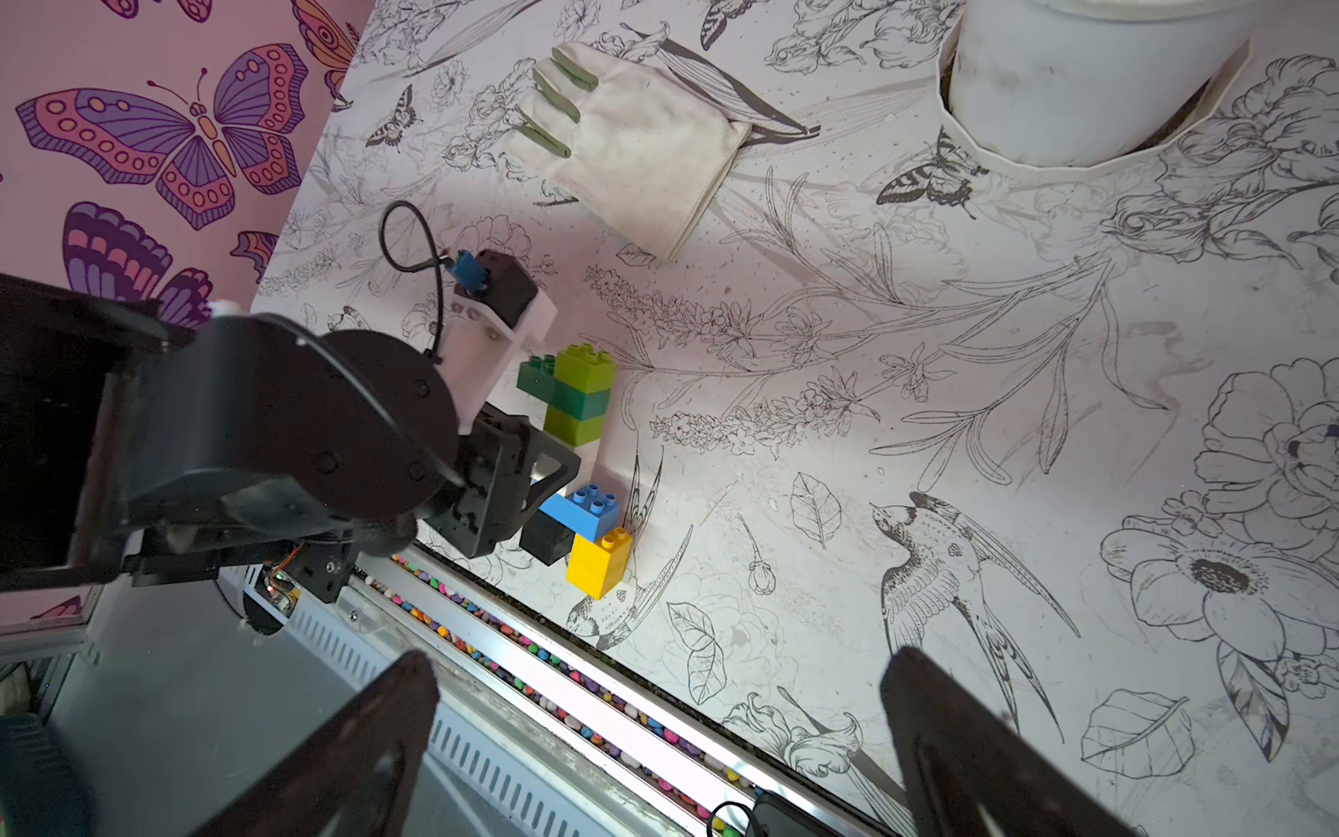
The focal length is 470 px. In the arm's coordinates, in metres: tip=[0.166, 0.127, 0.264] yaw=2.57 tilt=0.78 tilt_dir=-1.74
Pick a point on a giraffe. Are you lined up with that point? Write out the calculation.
Giraffe: at (576, 406)
Where the gripper would land if lowered vertically: (795, 578)
Error right in the picture: about -0.145 m
Error up in the picture: about 0.114 m
Picture right, in the arm's axes = (cos(yaw), sin(yaw)) = (cos(2.57), sin(2.57)) = (-0.841, 0.541)
Picture up, in the arm's axes = (-sin(yaw), cos(yaw)) = (-0.541, -0.841)
Move = error right * picture right + error up * picture up = -0.145 * (-0.841, 0.541) + 0.114 * (-0.541, -0.841) = (0.060, -0.174) m
Goal = tip + move = (0.166, 0.127) + (0.060, -0.174) = (0.226, -0.047) m
Distance to move = sqrt(0.060^2 + (-0.174)^2) = 0.184 m
Lined up (within 0.02 m)? 0.184 >= 0.02, so no
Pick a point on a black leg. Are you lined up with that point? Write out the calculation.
Black leg: at (545, 540)
Where the gripper would land if lowered vertically: (795, 578)
Error right in the picture: about -0.185 m
Error up in the picture: about 0.023 m
Picture right, in the arm's axes = (cos(yaw), sin(yaw)) = (cos(2.57), sin(2.57)) = (-0.841, 0.541)
Picture up, in the arm's axes = (-sin(yaw), cos(yaw)) = (-0.541, -0.841)
Move = error right * picture right + error up * picture up = -0.185 * (-0.841, 0.541) + 0.023 * (-0.541, -0.841) = (0.143, -0.119) m
Goal = tip + move = (0.166, 0.127) + (0.143, -0.119) = (0.309, 0.008) m
Distance to move = sqrt(0.143^2 + (-0.119)^2) = 0.186 m
Lined up (within 0.02 m)? 0.186 >= 0.02, so no
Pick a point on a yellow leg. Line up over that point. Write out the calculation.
Yellow leg: at (597, 565)
Where the gripper would land if lowered vertically: (795, 578)
Error right in the picture: about -0.138 m
Error up in the picture: about 0.006 m
Picture right, in the arm's axes = (cos(yaw), sin(yaw)) = (cos(2.57), sin(2.57)) = (-0.841, 0.541)
Picture up, in the arm's axes = (-sin(yaw), cos(yaw)) = (-0.541, -0.841)
Move = error right * picture right + error up * picture up = -0.138 * (-0.841, 0.541) + 0.006 * (-0.541, -0.841) = (0.113, -0.080) m
Goal = tip + move = (0.166, 0.127) + (0.113, -0.080) = (0.279, 0.047) m
Distance to move = sqrt(0.113^2 + (-0.080)^2) = 0.138 m
Lined up before moving (within 0.02 m)? 0.138 >= 0.02, so no
